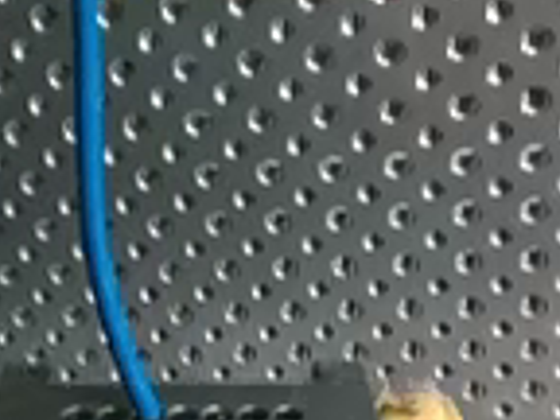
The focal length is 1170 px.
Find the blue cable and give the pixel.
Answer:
[91, 56]

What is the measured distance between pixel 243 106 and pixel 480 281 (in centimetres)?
10.0

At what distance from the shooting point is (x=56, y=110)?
1.197 feet

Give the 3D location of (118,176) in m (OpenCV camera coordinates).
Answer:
(-0.053, -0.011, 0.379)

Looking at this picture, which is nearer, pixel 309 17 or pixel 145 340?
pixel 309 17

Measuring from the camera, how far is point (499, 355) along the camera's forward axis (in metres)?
0.411

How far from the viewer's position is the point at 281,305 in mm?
407

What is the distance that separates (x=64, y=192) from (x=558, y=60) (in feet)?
0.524

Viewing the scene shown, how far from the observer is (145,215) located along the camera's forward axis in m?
0.388

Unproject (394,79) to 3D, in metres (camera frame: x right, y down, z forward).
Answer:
(0.033, -0.038, 0.348)

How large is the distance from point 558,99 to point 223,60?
97 millimetres

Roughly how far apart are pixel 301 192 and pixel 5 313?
123 mm

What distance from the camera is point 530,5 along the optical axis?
332mm

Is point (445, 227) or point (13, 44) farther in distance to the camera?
point (445, 227)

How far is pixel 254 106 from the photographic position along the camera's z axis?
359 mm

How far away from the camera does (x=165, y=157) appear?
14.68 inches

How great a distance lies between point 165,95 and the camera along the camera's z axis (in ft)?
1.190

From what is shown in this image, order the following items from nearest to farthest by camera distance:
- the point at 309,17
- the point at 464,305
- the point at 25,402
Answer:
the point at 25,402 < the point at 309,17 < the point at 464,305
